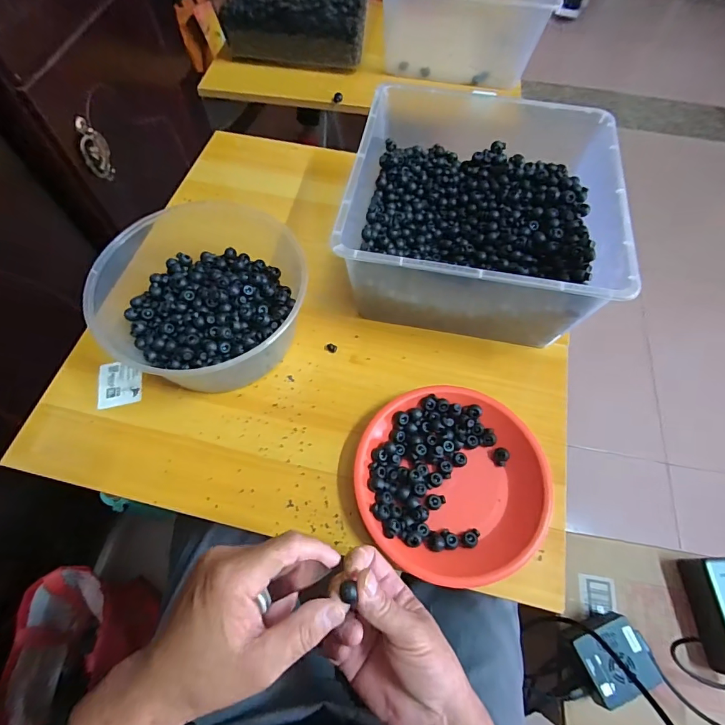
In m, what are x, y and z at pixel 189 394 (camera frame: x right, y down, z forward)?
(-0.204, 0.038, 0.489)

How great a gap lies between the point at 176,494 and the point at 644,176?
1.77 meters

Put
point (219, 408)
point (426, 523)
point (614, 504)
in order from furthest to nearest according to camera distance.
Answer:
point (614, 504) > point (219, 408) > point (426, 523)

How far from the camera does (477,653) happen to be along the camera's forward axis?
432 millimetres

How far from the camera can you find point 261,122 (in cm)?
137.8

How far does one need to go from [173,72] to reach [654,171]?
1540 millimetres

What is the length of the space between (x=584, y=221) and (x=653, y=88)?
70.18 inches

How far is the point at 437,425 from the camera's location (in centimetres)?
45.6

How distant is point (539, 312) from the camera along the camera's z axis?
45.4cm

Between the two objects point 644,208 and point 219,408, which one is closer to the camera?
point 219,408

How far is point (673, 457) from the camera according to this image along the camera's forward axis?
5.375ft

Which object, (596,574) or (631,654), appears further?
(596,574)

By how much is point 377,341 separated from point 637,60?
203.0 cm

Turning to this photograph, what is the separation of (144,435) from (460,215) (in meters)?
0.49

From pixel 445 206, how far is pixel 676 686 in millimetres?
655

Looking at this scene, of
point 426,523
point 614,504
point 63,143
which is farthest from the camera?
point 614,504

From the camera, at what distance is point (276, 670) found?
253 millimetres

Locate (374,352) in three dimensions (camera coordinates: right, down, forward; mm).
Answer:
(15, -13, 515)

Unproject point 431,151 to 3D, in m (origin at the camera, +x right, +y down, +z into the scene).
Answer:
(0.095, -0.289, 0.568)

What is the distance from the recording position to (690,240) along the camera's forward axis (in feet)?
4.76

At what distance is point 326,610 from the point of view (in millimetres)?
277

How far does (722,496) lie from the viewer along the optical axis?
141.7 cm

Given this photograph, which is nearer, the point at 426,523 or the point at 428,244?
the point at 426,523
